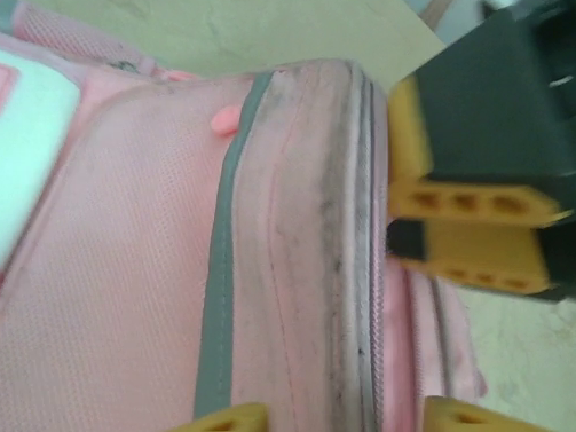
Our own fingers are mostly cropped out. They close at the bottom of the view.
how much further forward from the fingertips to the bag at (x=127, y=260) Still 3.9 in.
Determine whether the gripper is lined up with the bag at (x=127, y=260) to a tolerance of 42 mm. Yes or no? No.
